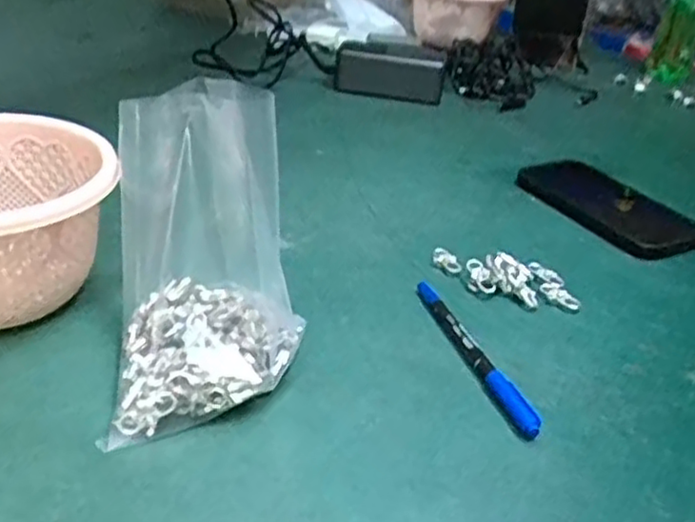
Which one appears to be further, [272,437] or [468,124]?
[468,124]

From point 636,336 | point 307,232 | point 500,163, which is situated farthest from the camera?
point 500,163

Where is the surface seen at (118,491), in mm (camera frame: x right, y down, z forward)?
(-103, 104, 316)

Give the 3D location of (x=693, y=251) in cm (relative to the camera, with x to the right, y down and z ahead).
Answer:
(27.9, -0.7, 56.5)

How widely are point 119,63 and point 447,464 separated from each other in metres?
0.62

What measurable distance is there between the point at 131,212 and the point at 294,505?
0.605ft

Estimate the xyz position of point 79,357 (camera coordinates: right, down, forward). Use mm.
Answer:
(-149, 54, 389)

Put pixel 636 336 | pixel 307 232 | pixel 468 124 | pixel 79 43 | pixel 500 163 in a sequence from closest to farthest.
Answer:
1. pixel 636 336
2. pixel 307 232
3. pixel 500 163
4. pixel 468 124
5. pixel 79 43

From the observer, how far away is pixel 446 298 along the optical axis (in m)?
0.46

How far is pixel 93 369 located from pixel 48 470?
7.0 centimetres

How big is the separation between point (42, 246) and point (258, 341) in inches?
4.95

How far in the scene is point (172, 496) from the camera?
0.32 metres

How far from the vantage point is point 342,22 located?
3.189ft

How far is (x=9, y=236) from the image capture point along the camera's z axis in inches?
14.07

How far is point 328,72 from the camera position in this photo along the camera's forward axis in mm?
814

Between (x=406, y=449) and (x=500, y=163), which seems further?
(x=500, y=163)

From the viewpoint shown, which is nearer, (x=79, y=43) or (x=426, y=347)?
(x=426, y=347)

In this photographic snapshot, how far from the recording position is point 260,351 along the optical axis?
0.36 m

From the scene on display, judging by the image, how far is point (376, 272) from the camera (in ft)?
1.64

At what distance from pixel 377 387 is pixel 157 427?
0.392ft

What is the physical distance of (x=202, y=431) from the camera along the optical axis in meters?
0.35

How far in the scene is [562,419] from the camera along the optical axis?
379 millimetres

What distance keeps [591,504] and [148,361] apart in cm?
23.0
